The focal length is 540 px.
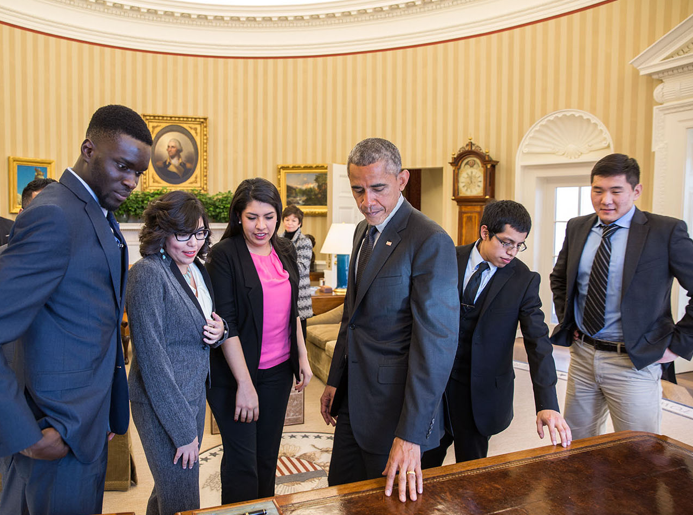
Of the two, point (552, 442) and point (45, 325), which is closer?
point (45, 325)

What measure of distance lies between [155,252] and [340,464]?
113cm

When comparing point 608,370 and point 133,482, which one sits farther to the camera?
point 133,482

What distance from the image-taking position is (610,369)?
2668 mm

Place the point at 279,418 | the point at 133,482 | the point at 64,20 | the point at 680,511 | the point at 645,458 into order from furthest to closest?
the point at 64,20 → the point at 133,482 → the point at 279,418 → the point at 645,458 → the point at 680,511

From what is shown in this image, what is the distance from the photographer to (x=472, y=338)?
245 cm

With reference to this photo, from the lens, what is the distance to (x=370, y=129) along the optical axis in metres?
9.27

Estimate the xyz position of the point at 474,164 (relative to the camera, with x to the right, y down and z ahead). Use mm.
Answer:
(1905, -1382, 7970)

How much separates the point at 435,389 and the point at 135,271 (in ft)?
3.86

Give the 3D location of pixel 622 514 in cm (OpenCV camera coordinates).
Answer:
(76, 71, 149)

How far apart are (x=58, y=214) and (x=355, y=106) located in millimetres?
8245

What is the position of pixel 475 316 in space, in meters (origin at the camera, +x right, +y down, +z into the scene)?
(0.60, 0.27, 2.49)

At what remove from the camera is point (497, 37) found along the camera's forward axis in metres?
7.88

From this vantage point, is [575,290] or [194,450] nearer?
[194,450]

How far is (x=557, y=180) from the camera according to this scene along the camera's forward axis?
7629 mm

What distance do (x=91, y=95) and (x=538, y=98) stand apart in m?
7.02

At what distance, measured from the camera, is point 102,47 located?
882 cm

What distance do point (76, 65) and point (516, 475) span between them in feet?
30.5

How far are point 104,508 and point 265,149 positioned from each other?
24.3ft

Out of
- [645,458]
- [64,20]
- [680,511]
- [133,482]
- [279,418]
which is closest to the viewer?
[680,511]

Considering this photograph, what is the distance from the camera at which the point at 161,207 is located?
2101mm

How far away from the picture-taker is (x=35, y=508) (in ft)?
5.30

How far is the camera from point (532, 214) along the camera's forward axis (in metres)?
7.68
